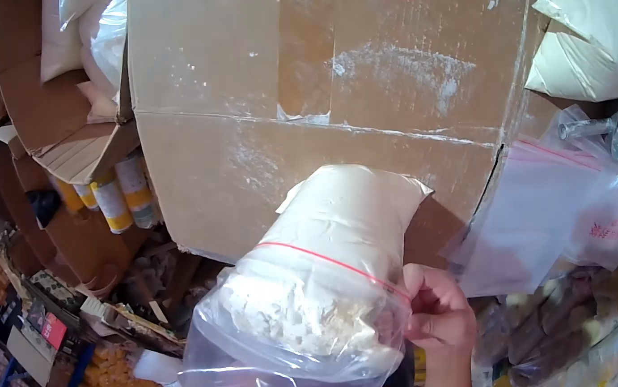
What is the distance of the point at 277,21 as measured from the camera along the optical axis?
0.735 ft

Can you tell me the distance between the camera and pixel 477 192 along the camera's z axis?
0.991 feet

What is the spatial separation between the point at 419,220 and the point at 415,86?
17.6 cm

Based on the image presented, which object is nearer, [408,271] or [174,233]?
[408,271]

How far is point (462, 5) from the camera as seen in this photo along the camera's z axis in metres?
0.18

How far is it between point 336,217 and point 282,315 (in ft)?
0.28

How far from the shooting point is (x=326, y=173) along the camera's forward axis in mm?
266

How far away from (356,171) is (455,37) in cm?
16.6

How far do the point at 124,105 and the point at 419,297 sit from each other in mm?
443

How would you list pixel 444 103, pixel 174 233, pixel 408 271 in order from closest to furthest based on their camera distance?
pixel 408 271, pixel 444 103, pixel 174 233

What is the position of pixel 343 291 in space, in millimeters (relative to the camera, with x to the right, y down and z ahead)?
(22, 65, 173)

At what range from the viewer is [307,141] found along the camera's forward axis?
0.29 meters

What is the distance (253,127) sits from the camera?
292 millimetres

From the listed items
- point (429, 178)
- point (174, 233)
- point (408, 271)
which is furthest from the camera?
point (174, 233)

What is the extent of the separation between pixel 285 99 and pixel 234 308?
200 mm

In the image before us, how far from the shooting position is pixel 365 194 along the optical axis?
24.1cm

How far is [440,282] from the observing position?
0.20 meters

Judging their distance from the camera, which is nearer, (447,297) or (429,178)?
(447,297)

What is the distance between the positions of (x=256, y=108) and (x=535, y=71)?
1.020 feet

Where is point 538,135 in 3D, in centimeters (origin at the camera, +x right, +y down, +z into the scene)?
(27.9, -6.0, 24.3)

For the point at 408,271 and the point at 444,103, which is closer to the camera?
the point at 408,271

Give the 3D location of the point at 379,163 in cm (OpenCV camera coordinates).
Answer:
(7.8, -3.3, 29.6)

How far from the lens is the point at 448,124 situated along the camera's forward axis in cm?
25.8
